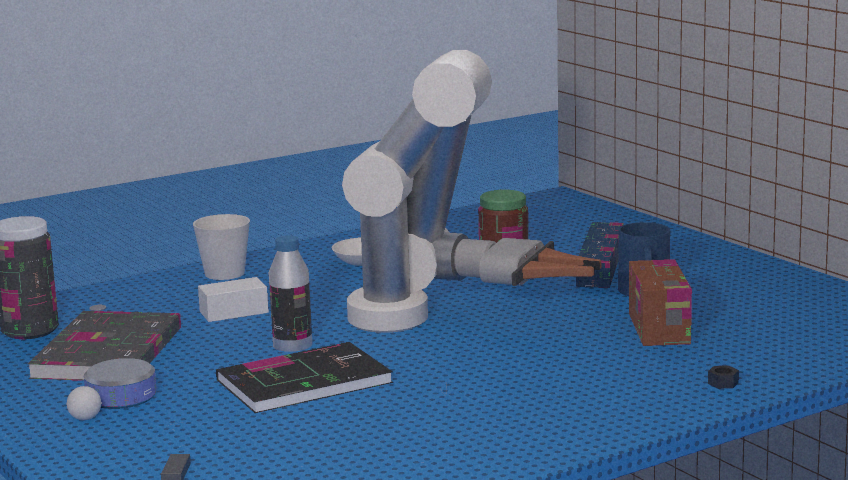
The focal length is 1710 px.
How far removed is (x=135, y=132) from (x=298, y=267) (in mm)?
3528

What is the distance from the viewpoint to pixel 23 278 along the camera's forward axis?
224.8 cm

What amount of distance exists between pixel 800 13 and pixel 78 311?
1090 mm

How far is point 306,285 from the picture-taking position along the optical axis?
7.192 feet

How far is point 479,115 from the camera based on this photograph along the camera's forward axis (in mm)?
6286

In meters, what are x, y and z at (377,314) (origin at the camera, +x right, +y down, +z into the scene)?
(-0.061, 0.098, 2.251)

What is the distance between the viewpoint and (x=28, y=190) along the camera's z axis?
5455 millimetres

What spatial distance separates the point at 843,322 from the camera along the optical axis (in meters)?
2.25

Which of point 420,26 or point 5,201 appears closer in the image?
point 5,201

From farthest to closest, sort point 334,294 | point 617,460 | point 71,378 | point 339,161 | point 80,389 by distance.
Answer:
point 339,161, point 334,294, point 71,378, point 80,389, point 617,460

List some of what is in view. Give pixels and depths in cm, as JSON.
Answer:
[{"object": "box", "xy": [233, 299], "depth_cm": 232.6}, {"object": "book", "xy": [103, 342], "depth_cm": 219.8}]

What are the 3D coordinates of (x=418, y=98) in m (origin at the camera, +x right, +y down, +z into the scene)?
(-0.007, -0.179, 2.159)

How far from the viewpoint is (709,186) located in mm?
2617

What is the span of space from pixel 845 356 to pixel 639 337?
26.0 centimetres

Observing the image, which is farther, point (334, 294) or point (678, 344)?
point (334, 294)

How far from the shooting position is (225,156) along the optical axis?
227.89 inches

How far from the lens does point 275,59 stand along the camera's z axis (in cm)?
580.0

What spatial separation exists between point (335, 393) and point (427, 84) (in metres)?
0.41
